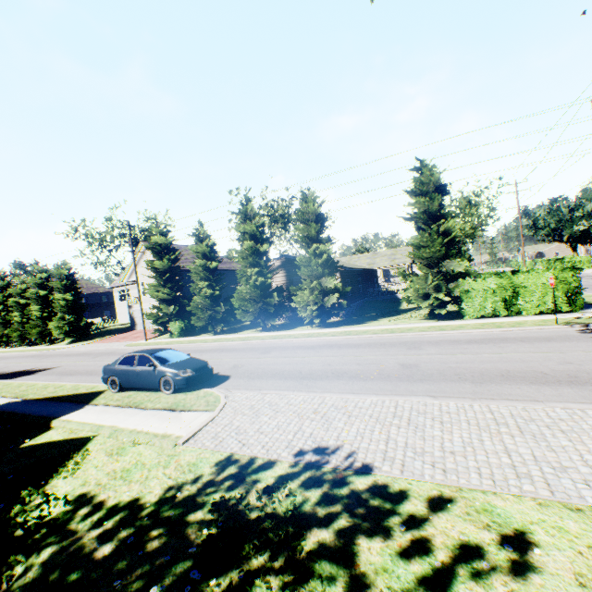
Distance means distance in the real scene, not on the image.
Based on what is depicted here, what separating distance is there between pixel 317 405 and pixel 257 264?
18415mm

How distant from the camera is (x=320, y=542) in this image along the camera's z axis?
4.09 meters

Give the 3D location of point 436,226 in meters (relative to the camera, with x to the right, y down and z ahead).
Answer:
(9.32, -4.65, 19.69)

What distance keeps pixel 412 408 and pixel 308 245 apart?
680 inches

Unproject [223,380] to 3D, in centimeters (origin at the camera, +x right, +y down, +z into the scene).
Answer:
(-306, 357, 1248)

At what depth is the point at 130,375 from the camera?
39.5 feet

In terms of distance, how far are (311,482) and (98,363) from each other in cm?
2129

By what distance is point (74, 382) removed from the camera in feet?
52.5

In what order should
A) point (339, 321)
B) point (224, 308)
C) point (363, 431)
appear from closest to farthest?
1. point (363, 431)
2. point (339, 321)
3. point (224, 308)

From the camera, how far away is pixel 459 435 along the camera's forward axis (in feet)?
20.0

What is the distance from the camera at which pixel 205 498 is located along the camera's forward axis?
5.31 meters

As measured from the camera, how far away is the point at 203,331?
31.5 metres

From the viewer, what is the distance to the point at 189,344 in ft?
77.7

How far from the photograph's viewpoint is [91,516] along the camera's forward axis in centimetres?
523

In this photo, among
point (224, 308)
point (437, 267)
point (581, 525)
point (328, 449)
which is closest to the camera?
point (581, 525)

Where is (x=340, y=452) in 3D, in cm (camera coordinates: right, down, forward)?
(93, 324, 611)

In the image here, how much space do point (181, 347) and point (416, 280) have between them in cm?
1812

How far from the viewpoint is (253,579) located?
3.68 meters

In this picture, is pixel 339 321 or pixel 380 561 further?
pixel 339 321

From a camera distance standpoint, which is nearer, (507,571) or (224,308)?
(507,571)

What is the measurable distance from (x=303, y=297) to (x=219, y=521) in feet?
61.9

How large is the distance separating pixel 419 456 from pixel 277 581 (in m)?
3.31

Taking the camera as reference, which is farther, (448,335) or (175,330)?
(175,330)
